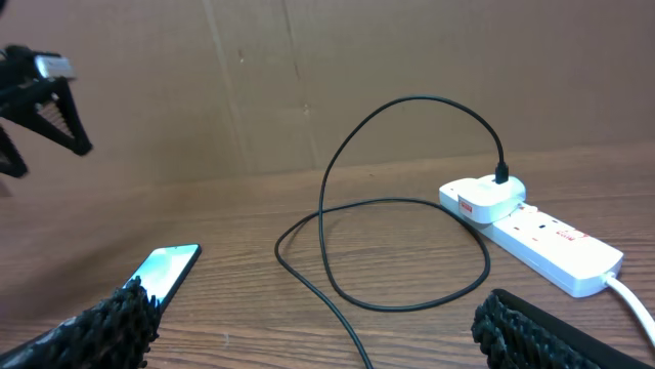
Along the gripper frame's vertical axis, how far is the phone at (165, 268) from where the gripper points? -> down by 20.8 centimeters
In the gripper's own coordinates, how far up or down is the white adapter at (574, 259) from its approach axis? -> down by 11.5 centimeters
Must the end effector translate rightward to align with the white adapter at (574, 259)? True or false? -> true
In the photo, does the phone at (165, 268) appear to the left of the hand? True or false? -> true
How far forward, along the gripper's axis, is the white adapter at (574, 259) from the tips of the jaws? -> 17.1 centimeters
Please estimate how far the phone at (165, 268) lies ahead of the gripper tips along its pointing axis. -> 27.3 centimeters
